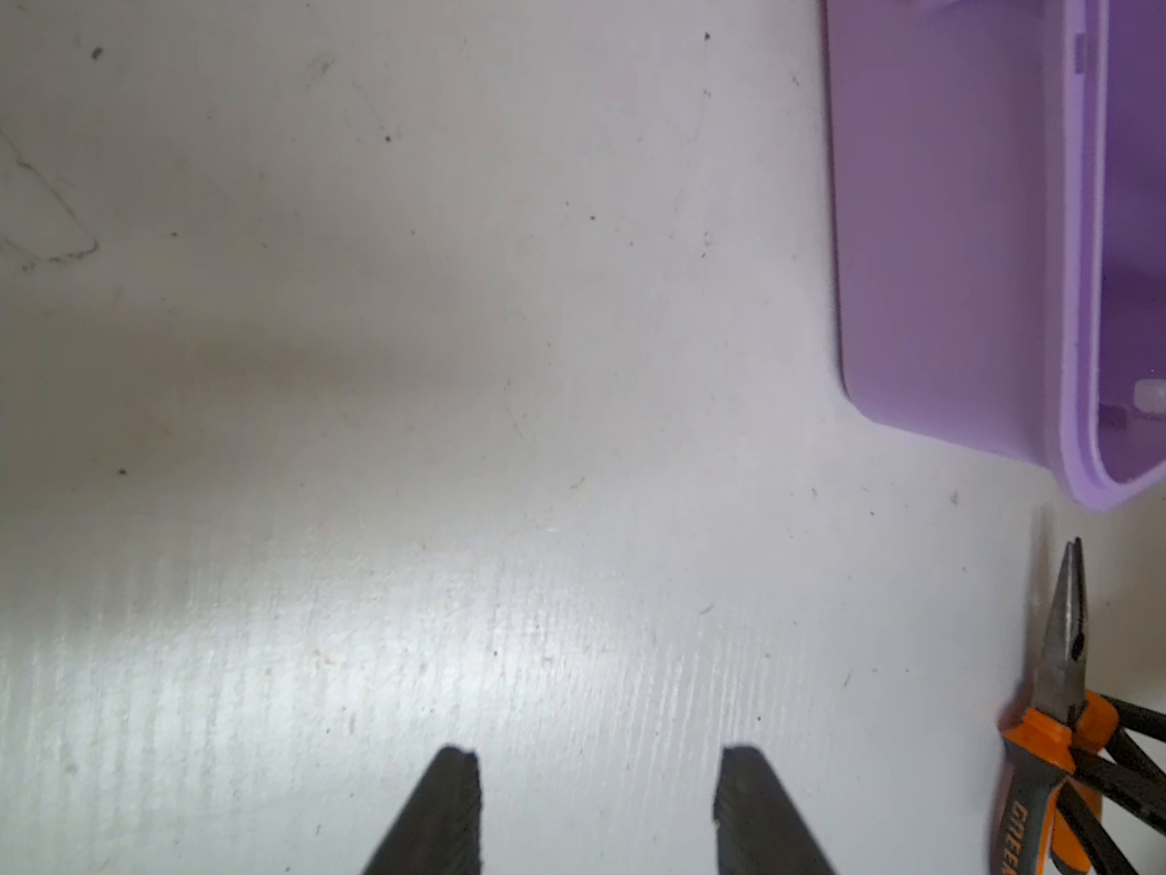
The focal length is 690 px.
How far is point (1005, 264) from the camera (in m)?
0.154
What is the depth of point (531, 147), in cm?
15.4
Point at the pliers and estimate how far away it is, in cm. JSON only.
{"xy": [1071, 718], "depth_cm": 28.0}
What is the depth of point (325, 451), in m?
0.141
